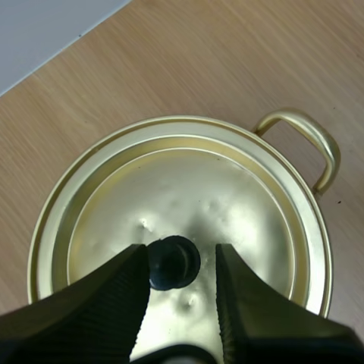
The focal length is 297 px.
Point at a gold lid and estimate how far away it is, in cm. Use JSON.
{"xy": [193, 189], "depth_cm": 17.7}
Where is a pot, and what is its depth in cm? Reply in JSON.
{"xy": [310, 227], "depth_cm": 16.4}
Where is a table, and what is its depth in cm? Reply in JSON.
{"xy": [230, 61], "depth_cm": 26.6}
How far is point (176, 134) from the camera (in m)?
0.180
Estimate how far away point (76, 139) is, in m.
0.265
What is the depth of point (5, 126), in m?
0.273
